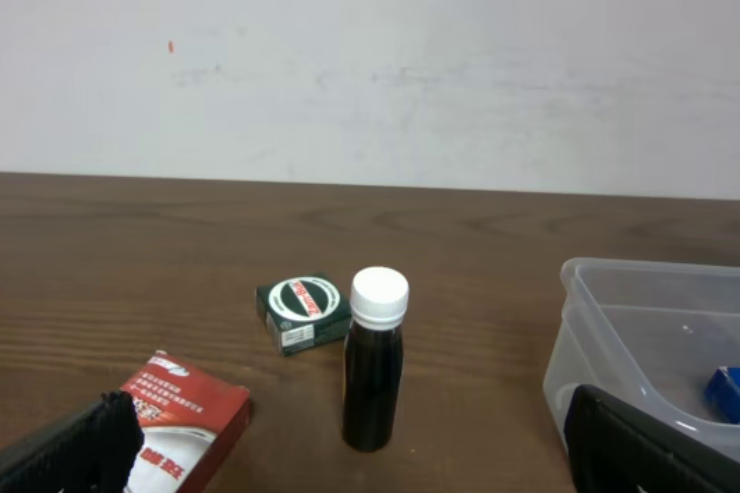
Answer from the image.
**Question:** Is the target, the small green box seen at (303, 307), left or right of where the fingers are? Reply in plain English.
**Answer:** With respect to the fingers, the small green box seen at (303, 307) is located on the left.

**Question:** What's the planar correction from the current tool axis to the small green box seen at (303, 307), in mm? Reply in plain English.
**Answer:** The alignment correction needed for the small green box seen at (303, 307) in the end effector's frame is 30 millimetres left and 120 millimetres down.

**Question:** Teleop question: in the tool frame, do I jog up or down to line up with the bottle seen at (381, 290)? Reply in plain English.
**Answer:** In the gripper's own frame, pointing straight at the bottle seen at (381, 290) requires the gripper to move down.

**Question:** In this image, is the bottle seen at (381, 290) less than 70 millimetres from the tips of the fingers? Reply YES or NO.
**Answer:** NO

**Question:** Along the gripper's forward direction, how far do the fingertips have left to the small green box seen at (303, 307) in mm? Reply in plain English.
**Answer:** Only counting the approach direction, the small green box seen at (303, 307) is forward of the fingertip plane by 224 millimetres.

